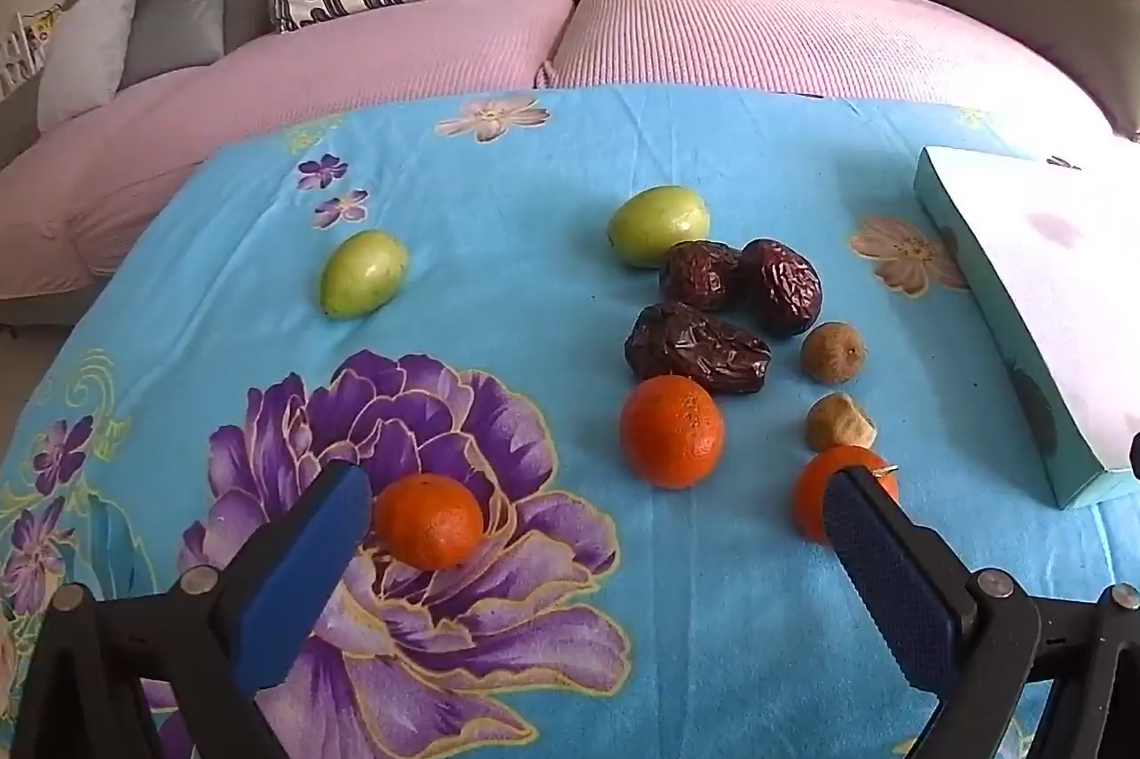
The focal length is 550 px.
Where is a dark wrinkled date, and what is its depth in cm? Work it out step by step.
Position in the image: (673, 338)
Endpoints: (629, 335), (768, 362)
Apparent span = sqrt((768 - 629)^2 + (362 - 335)^2) = 142 px
Physical span: about 5.5 cm
Distance from the camera = focal length * physical span / apparent span = 550 * 5.5 / 142 = 21.3 cm
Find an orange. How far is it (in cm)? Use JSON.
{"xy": [673, 430], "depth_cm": 16.6}
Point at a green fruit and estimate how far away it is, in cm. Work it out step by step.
Position in the image: (659, 218)
Endpoints: (615, 250), (700, 198)
Apparent span = sqrt((700 - 615)^2 + (250 - 198)^2) = 100 px
Physical span: about 4.9 cm
Distance from the camera = focal length * physical span / apparent span = 550 * 4.9 / 100 = 26.9 cm
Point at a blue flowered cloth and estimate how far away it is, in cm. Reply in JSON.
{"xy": [634, 658], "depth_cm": 14.0}
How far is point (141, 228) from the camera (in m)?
0.538
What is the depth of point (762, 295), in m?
0.218
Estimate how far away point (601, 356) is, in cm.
22.9
